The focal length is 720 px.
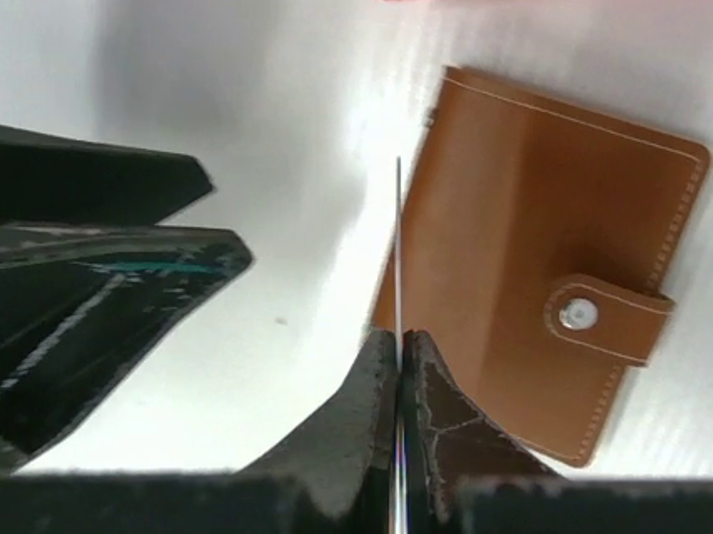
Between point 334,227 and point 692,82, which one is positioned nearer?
point 692,82

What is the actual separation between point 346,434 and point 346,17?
0.559 ft

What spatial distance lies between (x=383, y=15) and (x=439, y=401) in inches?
6.14

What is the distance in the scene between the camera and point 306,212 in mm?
251

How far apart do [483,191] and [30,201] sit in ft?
0.440

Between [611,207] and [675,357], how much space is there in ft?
0.171

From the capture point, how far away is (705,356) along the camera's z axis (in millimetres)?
207

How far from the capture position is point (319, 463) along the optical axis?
8.1 cm

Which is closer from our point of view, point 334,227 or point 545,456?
point 545,456

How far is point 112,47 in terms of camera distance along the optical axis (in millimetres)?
268

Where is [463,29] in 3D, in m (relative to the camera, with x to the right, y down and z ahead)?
(0.032, -0.071, 0.214)

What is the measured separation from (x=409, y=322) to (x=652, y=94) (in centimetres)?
10.4

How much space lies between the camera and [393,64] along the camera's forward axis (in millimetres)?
226

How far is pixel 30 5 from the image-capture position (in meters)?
0.278

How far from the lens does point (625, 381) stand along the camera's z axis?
0.218 m

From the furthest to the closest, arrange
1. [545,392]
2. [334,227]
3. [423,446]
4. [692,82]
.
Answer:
[334,227] > [545,392] > [692,82] > [423,446]

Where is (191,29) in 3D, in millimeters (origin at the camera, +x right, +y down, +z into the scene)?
(-56, -82, 252)

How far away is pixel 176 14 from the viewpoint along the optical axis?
0.832 ft

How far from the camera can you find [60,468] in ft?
1.095

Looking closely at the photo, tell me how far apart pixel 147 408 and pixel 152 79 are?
0.132 meters

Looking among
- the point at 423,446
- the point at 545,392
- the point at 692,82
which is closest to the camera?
the point at 423,446

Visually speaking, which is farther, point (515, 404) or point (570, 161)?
point (515, 404)

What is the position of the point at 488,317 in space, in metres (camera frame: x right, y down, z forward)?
(0.041, 0.016, 0.219)
